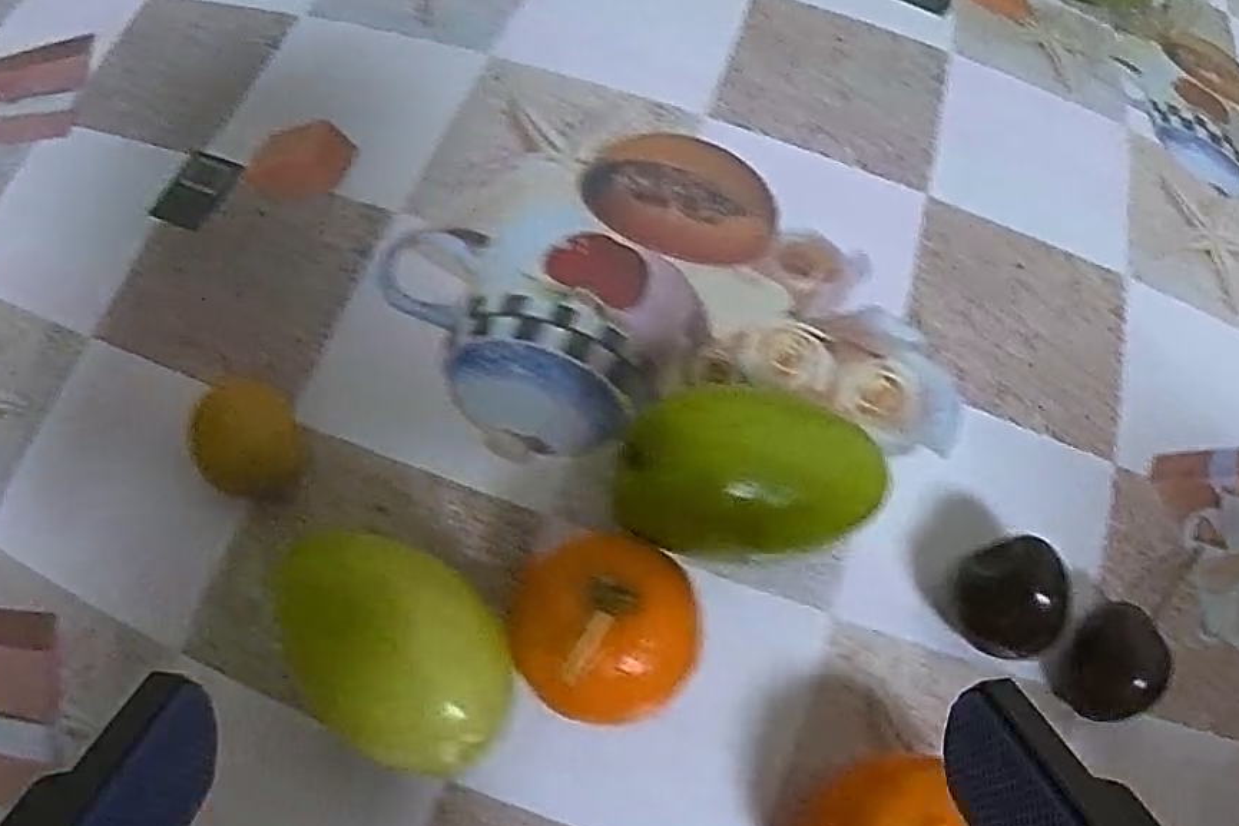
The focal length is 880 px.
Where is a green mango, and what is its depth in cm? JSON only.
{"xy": [728, 464], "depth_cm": 16.4}
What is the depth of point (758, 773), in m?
0.171
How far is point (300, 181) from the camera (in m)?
0.228
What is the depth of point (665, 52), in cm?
24.5
